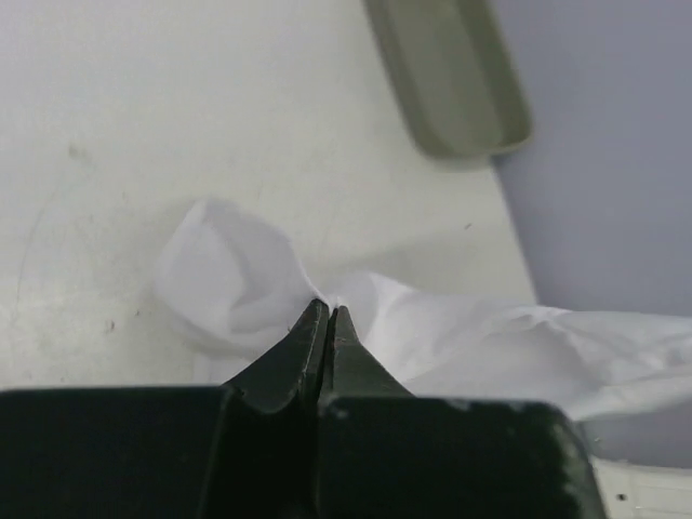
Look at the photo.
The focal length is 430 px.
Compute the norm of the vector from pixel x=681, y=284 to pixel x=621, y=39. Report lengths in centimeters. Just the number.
37.0
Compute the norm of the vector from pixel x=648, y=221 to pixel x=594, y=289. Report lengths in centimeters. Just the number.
14.3
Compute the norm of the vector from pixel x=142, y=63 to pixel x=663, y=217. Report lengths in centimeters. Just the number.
72.5
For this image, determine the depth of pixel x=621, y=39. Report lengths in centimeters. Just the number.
61.2
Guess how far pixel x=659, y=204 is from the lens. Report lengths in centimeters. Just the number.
61.9
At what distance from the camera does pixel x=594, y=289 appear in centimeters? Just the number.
72.2
